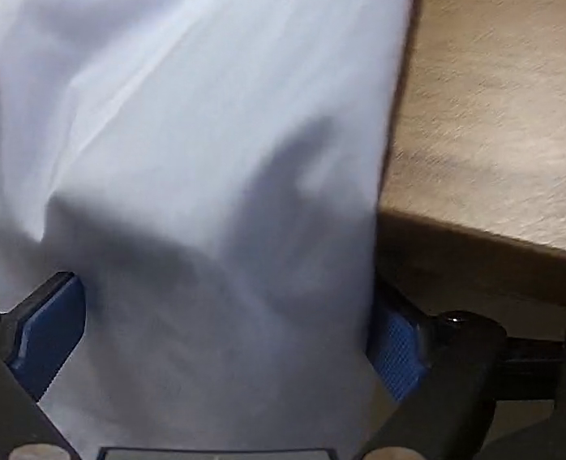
sensor-to-surface at 449,174 distance: 11.3 cm
the surface at 460,436 distance from lens: 6.9 cm
the surface at 477,55 depth from viewpoint: 12.4 cm
depth to the surface at 141,337: 12.1 cm
the surface at 340,358 range from camera: 11.6 cm
